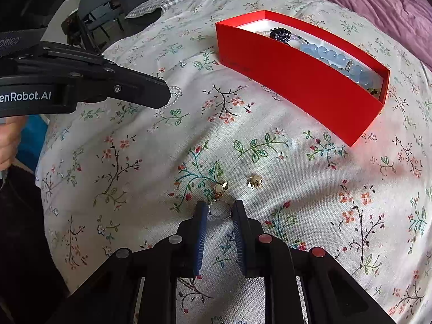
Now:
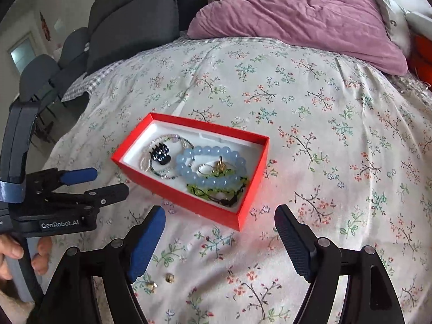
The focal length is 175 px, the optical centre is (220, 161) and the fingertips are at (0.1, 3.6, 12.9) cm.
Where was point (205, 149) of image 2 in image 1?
[330, 53]
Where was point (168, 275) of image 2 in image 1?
[253, 176]
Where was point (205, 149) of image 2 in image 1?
[331, 53]
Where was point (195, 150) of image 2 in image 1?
[319, 50]
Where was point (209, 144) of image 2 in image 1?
[334, 51]
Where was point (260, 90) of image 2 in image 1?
[362, 47]
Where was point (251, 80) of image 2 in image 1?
[355, 37]
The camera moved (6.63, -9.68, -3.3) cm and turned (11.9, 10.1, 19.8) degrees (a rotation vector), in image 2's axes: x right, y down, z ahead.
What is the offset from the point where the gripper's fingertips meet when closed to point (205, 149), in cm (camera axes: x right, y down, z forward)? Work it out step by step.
Match in image 1: (330, 53)
Lens distortion: too large to triangulate
Depth by eye ~ 20.0 cm
Right of the camera = (x - centre x) * depth / focal length = (205 - 220) * 20.0 / 175 = -1.7 cm
Down from the camera = (y - centre y) * depth / focal length = (149 - 161) * 20.0 / 175 = -1.4 cm
Offset = (right, down, depth) - fingertips = (-1.7, -1.4, 20.0) - (0.1, 3.6, 12.9) = (-1.8, -5.0, 7.1) cm
Would the fingertips close on that exact spot? no
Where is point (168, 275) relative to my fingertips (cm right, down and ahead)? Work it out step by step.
Match in image 1: (253, 176)
Lens distortion: too large to triangulate
Depth by eye ~ 15.7 cm
Right of the camera ~ -5.7 cm
Down from the camera ~ 12.5 cm
Offset = (right, down, depth) - fingertips = (-5.7, 12.5, 15.7) - (0.1, 3.6, 12.9) = (-5.8, 8.9, 2.8) cm
Would the fingertips close on that exact spot? no
